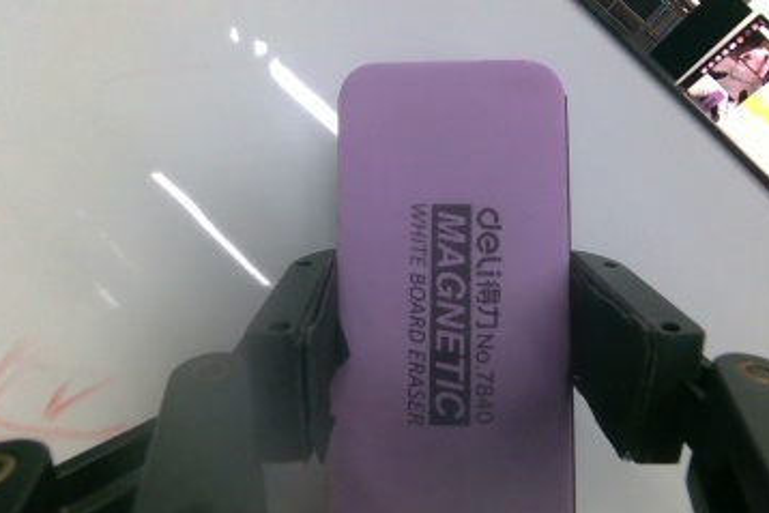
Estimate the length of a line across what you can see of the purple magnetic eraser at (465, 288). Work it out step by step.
Real size ≈ 4.2 cm
Endpoints: (340, 288), (568, 288)
Size in the image = 568 - 340 = 228 px
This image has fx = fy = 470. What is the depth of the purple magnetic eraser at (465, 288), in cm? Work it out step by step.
Distance = focal length * real size / size in the image = 470 * 4.2 / 228 = 8.7 cm
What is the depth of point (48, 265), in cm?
12.1
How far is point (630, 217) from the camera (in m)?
0.128
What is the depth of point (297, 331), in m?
0.069
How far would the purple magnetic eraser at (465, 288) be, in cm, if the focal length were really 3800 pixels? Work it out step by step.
Distance = focal length * real size / size in the image = 3800 * 4.2 / 228 = 70.0 cm
